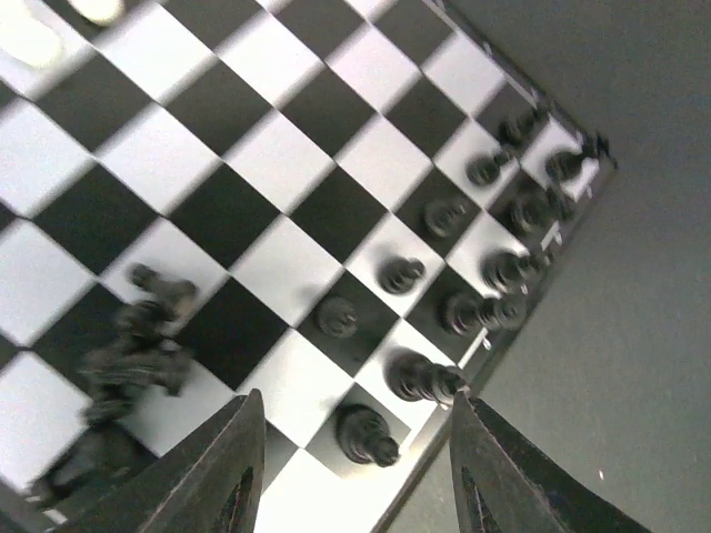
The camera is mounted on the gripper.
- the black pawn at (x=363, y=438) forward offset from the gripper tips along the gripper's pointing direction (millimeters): 41
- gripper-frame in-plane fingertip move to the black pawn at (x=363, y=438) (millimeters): right by 1 and down by 49
